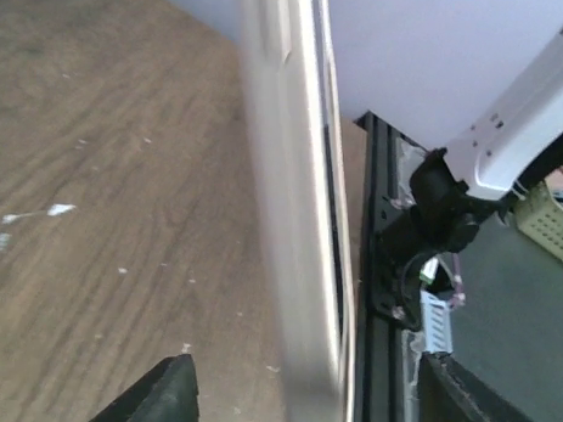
(1) nearer the camera? pixel (x=427, y=363) or pixel (x=387, y=360)
Reply in plain English.
Solution: The nearer one is pixel (x=427, y=363).
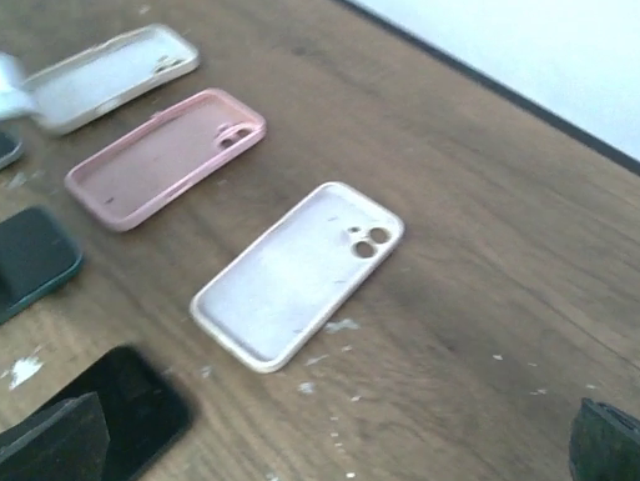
(2) nearer the camera? pixel (x=96, y=465) or pixel (x=172, y=262)
Reply in plain English.
Solution: The nearer one is pixel (x=96, y=465).
